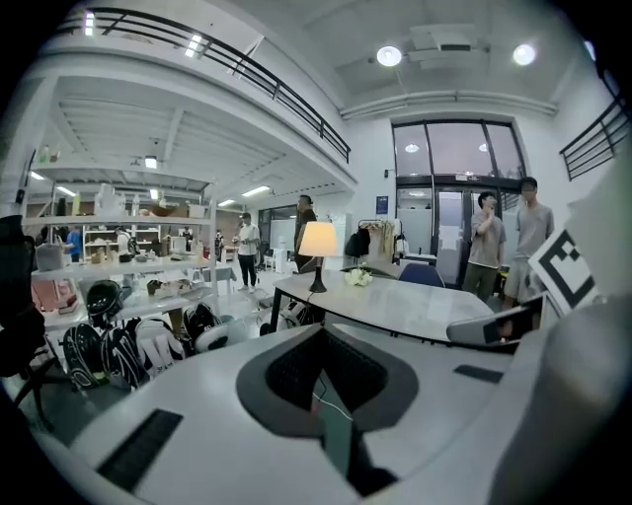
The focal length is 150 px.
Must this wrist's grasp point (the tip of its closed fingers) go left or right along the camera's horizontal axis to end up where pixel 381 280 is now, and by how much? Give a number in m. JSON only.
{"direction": "right", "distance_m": 0.447}

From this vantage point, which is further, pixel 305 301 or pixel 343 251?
pixel 343 251

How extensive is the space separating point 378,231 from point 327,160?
199.8 centimetres

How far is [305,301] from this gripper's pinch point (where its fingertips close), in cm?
58.7

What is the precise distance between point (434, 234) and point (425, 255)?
600mm

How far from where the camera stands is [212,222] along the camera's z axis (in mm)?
1285

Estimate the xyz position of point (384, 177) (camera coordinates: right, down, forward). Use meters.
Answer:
(1.635, -1.838, 3.319)

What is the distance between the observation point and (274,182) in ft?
12.949

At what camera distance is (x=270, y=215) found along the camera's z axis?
224.24 inches

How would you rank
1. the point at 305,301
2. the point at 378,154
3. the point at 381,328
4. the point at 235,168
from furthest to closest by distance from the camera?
the point at 378,154
the point at 235,168
the point at 305,301
the point at 381,328

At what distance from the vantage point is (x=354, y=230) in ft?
12.445

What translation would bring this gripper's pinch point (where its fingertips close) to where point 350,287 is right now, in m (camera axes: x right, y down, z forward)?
(0.176, 0.166, 0.748)

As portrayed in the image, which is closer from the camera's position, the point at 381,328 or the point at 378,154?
the point at 381,328

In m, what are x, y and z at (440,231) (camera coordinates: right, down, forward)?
(2.836, -0.450, 2.888)

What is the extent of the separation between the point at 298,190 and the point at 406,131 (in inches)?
145.96

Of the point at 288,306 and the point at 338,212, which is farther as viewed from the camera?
the point at 338,212

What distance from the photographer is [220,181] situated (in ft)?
11.646

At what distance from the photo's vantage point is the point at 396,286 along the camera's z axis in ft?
2.929

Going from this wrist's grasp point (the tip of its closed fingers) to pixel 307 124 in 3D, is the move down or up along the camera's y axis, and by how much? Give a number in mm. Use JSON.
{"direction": "up", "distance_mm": 2446}

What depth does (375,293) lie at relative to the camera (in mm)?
770

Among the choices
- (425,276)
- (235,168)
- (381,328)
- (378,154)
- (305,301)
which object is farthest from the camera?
(378,154)

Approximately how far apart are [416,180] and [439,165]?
2.417 feet

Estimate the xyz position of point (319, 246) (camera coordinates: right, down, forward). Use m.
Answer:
(0.003, -0.021, 0.693)

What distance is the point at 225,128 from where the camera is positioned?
1603 mm

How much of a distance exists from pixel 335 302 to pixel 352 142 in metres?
4.638

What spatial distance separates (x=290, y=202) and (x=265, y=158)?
236.3 centimetres

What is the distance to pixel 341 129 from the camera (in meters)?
3.494
